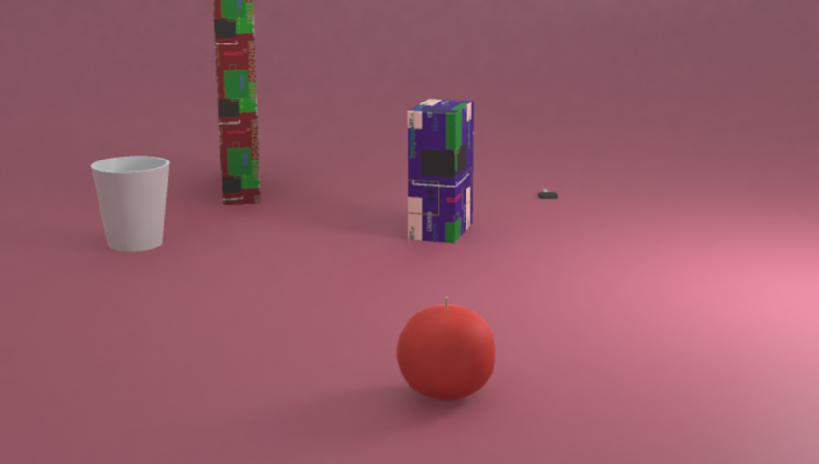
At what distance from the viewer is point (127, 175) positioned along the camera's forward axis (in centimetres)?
141.7

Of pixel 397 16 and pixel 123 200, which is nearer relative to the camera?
pixel 123 200

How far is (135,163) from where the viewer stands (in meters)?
1.501

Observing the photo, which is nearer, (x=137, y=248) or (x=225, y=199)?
(x=137, y=248)

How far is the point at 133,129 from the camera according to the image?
2208 millimetres

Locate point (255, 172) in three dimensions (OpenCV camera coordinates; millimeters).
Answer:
(-209, -81, 1665)

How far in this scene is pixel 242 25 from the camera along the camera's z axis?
161.1 centimetres

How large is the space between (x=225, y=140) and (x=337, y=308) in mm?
474

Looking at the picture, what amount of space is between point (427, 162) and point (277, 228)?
220mm

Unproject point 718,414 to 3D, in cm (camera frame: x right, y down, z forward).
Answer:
(25.2, 14.8, 100.0)

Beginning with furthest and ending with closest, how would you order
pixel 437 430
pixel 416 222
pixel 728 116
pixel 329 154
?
1. pixel 728 116
2. pixel 329 154
3. pixel 416 222
4. pixel 437 430

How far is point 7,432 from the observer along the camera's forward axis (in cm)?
96.9

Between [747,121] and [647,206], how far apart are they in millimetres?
701

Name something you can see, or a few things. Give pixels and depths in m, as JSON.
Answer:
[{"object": "cup", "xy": [132, 200], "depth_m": 1.430}]

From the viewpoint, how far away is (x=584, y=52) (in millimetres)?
3235

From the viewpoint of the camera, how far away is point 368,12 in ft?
14.225

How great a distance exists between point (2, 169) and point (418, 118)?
2.522 ft

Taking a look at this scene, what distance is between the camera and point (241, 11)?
1605mm
